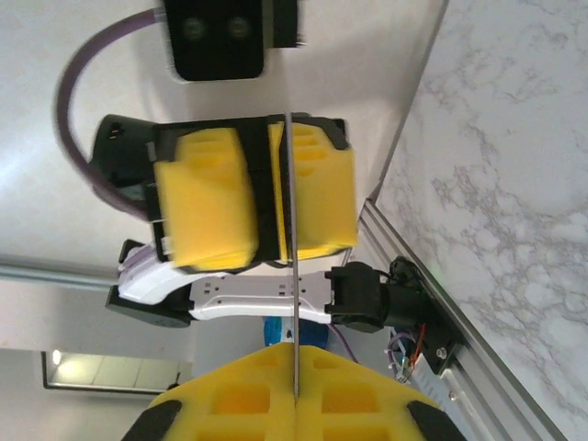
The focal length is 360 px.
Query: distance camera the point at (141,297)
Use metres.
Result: 0.419 metres.
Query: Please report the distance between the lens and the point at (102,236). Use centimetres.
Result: 73.3 centimetres.
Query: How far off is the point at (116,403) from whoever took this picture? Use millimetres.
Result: 2998 millimetres.
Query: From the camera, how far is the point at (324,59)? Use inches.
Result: 26.1 inches.
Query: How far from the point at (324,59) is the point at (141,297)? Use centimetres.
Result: 51.5 centimetres.
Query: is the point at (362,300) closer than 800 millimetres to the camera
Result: Yes.
